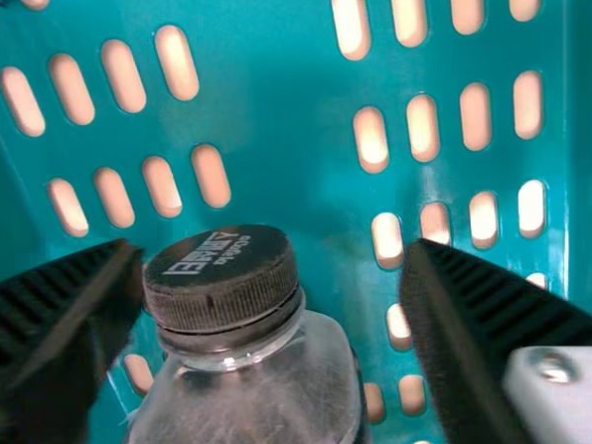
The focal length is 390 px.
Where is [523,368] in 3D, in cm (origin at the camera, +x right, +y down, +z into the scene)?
(3.8, 2.4, 6.4)

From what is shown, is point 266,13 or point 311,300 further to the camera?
point 311,300

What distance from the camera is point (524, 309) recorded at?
0.271ft

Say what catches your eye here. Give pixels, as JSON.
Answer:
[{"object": "coffee bottle", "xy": [265, 400]}]

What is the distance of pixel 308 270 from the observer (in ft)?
0.476

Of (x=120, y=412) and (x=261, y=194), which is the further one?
(x=120, y=412)

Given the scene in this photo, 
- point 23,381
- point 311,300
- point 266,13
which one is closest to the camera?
point 23,381

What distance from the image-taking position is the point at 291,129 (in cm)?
12.8

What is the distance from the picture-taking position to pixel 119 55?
120mm

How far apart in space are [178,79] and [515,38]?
4.25 inches

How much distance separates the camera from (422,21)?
11.8 cm

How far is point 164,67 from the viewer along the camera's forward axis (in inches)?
4.78

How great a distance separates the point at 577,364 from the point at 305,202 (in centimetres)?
9.1

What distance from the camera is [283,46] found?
0.120 metres

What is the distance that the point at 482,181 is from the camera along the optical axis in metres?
0.135

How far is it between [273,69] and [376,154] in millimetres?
44

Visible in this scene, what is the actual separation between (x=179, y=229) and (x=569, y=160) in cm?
13.9

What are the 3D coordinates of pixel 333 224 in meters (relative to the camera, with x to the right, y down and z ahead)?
(0.013, 0.001, 0.140)
